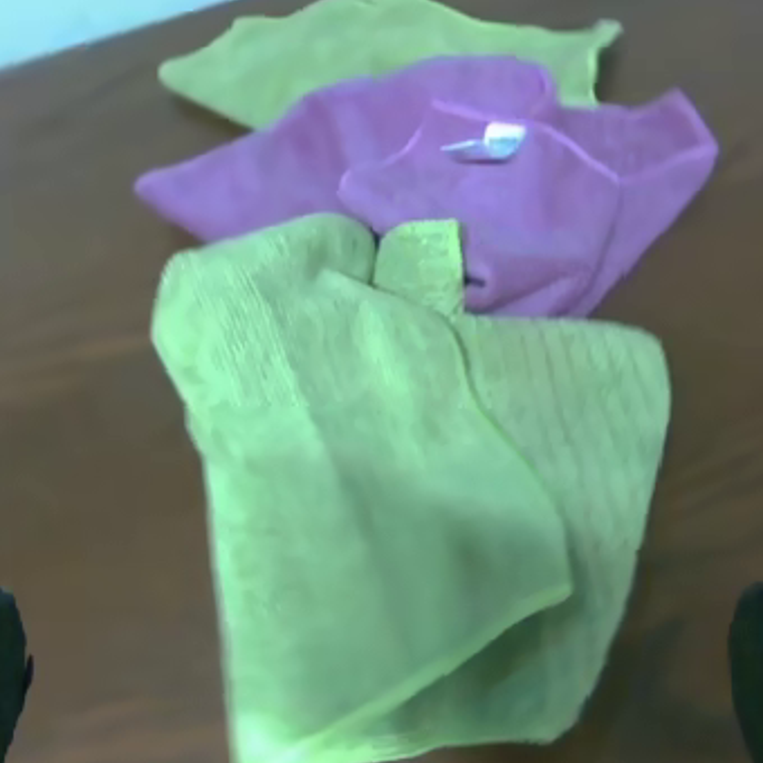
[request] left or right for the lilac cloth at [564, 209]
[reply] I'm going with right.
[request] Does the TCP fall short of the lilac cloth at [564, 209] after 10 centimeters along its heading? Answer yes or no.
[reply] Yes
